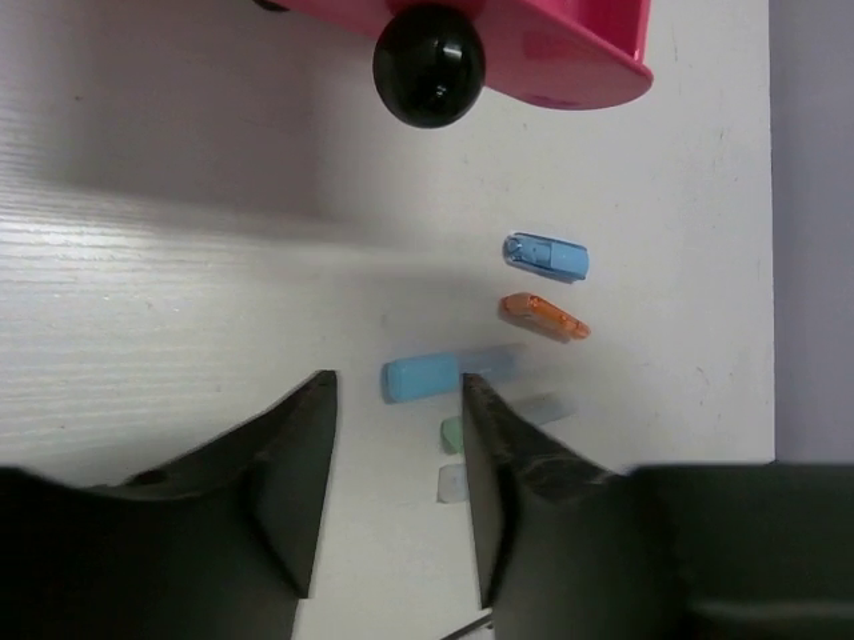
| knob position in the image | (x=427, y=64) |
